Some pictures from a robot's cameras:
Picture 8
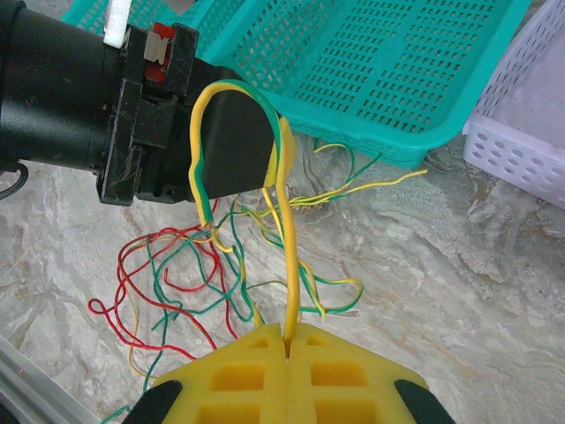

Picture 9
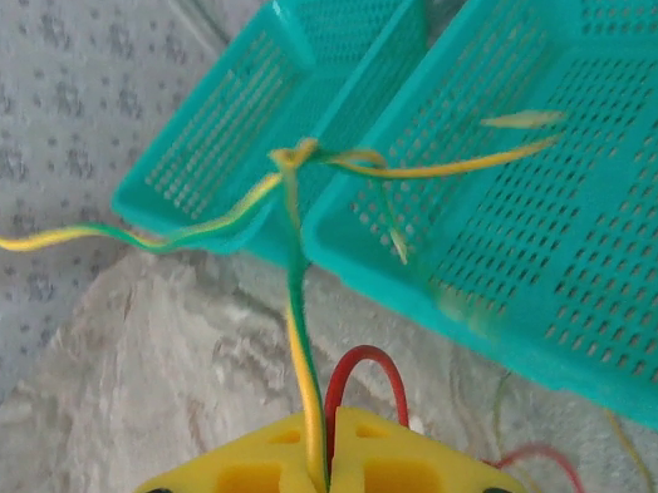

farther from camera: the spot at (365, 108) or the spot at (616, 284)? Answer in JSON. {"result": "spot at (365, 108)"}
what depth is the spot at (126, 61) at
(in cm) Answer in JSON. {"result_cm": 71.1}
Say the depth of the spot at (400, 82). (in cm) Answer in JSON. {"result_cm": 48.1}
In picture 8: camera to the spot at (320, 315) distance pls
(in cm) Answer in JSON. {"result_cm": 31.9}
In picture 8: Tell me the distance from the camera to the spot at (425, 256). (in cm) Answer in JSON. {"result_cm": 31.3}
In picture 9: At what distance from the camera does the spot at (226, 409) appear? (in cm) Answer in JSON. {"result_cm": 43.0}
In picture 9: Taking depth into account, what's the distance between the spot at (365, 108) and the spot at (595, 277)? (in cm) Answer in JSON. {"result_cm": 23.5}
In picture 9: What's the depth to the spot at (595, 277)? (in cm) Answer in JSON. {"result_cm": 32.9}
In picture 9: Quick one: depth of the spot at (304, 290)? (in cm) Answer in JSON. {"result_cm": 46.1}
